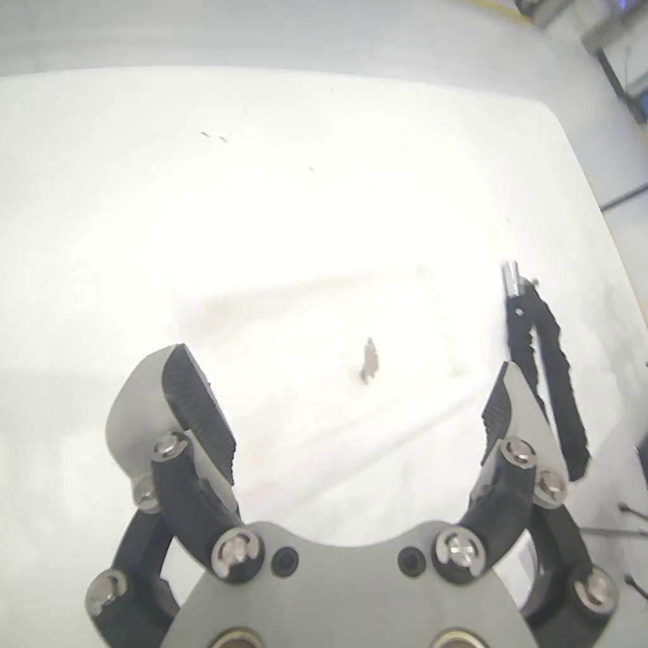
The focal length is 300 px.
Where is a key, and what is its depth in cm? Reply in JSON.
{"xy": [368, 369], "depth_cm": 26.8}
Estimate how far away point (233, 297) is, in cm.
23.2
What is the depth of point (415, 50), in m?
1.591
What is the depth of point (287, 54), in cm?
122.7
